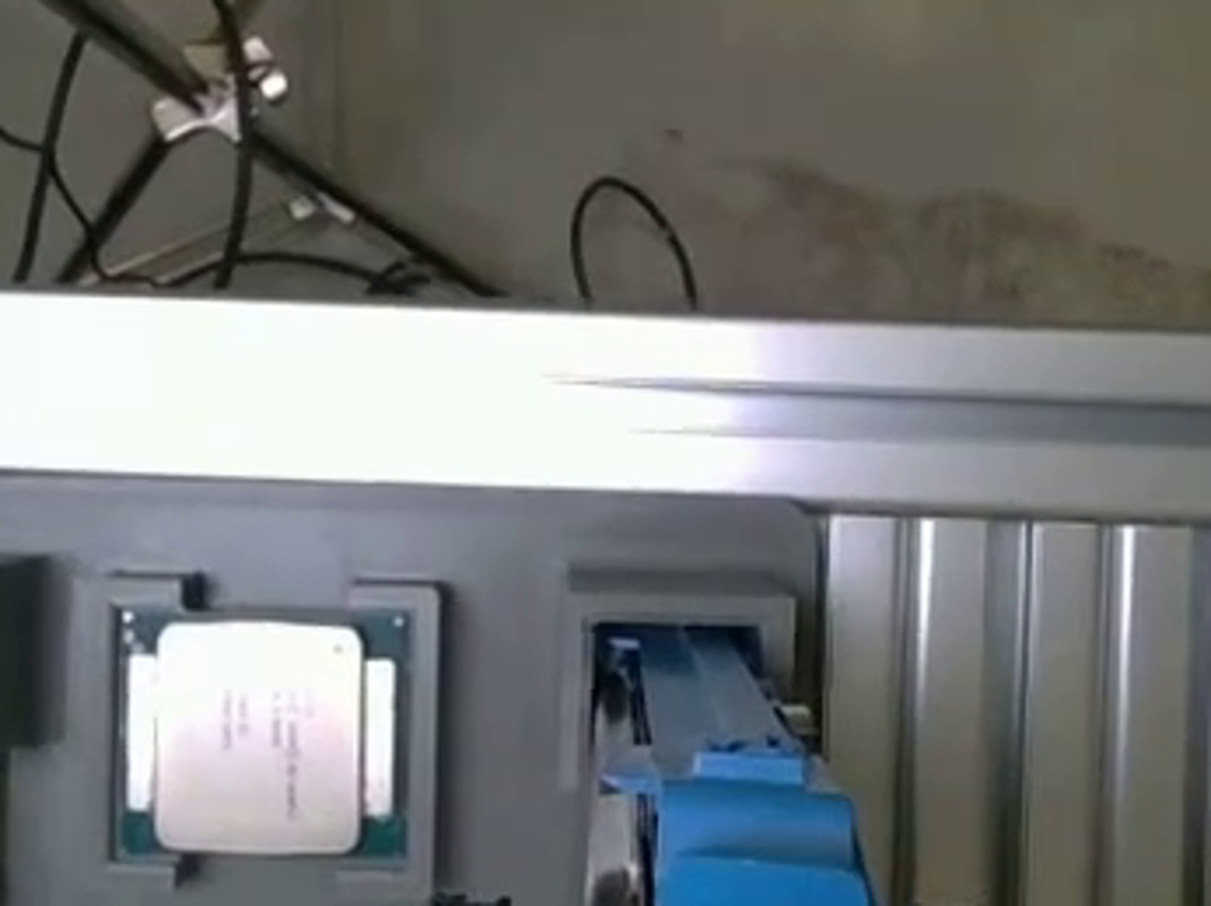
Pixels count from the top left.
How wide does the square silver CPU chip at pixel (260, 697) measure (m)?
0.037 m or so.
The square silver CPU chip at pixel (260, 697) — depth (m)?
Maybe 0.248 m.
